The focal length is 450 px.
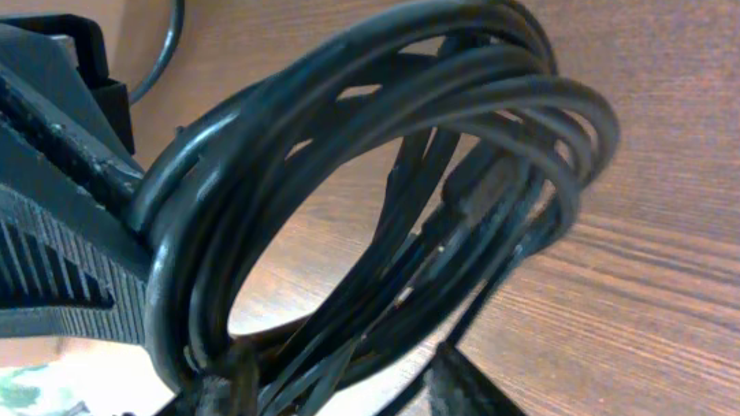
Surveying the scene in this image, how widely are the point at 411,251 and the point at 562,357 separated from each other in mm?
155

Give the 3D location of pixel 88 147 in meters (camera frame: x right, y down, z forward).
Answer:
(-0.058, -0.013, 0.088)

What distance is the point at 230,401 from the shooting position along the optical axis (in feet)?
0.239

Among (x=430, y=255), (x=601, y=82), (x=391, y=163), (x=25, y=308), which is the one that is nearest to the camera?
(x=25, y=308)

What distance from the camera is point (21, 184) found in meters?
0.077

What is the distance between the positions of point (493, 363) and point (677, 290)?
103 millimetres

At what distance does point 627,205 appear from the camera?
233 mm

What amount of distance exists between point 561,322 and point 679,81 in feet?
0.445

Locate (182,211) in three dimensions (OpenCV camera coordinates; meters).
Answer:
(-0.032, 0.001, 0.074)

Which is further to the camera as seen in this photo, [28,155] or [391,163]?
[391,163]

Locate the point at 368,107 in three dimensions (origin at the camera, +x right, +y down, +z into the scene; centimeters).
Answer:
(0.0, -1.8, 8.2)

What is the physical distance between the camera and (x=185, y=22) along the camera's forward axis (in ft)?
2.033

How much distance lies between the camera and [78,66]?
0.140 meters

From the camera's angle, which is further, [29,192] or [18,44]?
[18,44]

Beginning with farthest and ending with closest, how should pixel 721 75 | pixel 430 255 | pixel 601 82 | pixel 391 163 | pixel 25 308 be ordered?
pixel 391 163 → pixel 601 82 → pixel 721 75 → pixel 430 255 → pixel 25 308

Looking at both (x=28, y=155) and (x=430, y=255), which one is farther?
(x=430, y=255)

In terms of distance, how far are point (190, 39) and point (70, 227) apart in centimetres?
60.8

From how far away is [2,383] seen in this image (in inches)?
81.57

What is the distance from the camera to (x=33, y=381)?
2180 mm

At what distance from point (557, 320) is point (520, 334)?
2.3cm

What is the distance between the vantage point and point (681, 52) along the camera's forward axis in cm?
22.7

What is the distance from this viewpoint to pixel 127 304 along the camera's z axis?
8.3 centimetres

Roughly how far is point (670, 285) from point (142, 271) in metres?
0.231
